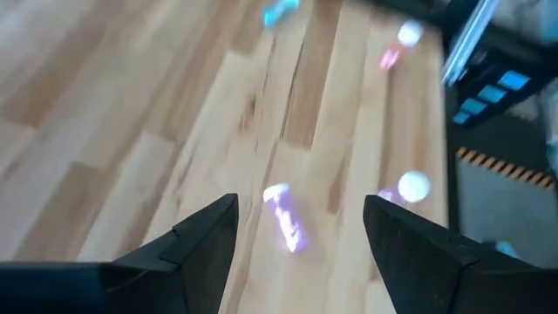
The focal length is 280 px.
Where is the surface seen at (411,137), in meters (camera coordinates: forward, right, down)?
(0.376, 0.175, -0.029)

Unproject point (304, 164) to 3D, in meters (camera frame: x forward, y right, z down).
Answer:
(0.320, 0.027, 0.006)

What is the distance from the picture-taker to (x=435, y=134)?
38.9 centimetres

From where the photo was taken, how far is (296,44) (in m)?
0.390

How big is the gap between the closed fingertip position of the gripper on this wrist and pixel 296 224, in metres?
0.186

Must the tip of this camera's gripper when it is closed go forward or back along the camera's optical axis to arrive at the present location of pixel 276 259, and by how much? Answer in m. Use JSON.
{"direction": "forward", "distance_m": 0.163}

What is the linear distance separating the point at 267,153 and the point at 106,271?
0.916 feet

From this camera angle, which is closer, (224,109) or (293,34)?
(224,109)

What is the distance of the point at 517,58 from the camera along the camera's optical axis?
488mm

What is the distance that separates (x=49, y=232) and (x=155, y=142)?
11.6 centimetres

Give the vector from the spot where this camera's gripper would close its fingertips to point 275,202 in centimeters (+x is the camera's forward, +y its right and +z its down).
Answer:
(18.4, -1.5, 2.6)

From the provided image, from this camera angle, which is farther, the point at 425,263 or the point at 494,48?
the point at 494,48

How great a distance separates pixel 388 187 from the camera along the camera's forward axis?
335mm

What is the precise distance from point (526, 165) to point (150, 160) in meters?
2.086

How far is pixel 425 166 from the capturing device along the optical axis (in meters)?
0.363

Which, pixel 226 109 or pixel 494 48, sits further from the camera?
pixel 494 48

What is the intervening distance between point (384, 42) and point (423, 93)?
10.2cm

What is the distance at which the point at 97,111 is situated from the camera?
11.19 inches

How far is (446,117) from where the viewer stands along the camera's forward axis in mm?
408

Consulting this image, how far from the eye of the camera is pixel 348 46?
0.415m

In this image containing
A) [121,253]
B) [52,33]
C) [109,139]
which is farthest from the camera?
[52,33]

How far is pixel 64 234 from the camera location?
0.776ft

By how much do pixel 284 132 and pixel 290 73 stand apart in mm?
88

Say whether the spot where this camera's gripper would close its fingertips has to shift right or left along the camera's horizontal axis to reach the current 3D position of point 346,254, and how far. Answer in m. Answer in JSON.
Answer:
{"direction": "right", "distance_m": 0.058}

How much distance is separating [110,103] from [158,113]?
0.159ft

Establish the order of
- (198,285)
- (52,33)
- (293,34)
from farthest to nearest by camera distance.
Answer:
1. (293,34)
2. (52,33)
3. (198,285)

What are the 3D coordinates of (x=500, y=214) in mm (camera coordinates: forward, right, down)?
(1462, 1152, 287)
